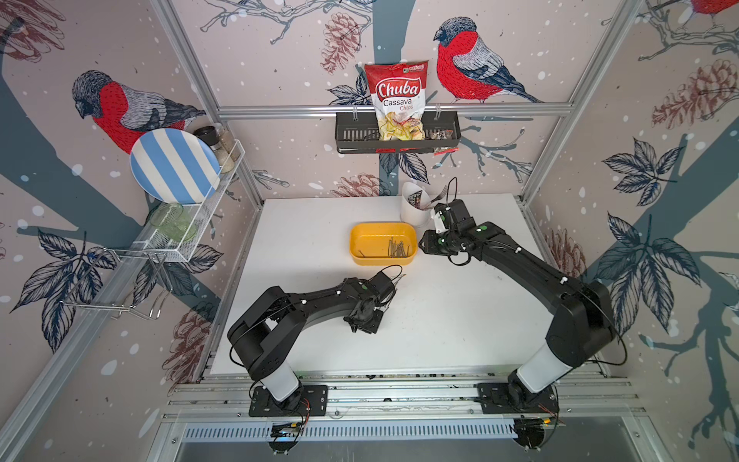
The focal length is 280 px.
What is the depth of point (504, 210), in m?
1.210
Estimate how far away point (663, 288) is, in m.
0.678
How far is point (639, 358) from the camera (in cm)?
74.6
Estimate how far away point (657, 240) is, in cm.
69.0
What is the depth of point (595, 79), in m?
0.855
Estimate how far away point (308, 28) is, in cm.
79.4
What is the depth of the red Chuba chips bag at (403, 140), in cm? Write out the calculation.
Opposite edges: (381, 141), (425, 139)
Actual size ≈ 14.0 cm
Size in the image = √((425 - 381)² + (141 - 139)²) = 44 px
Depth = focal length · actual size / size in the image = 280 · 14.0 / 44 = 89.1 cm
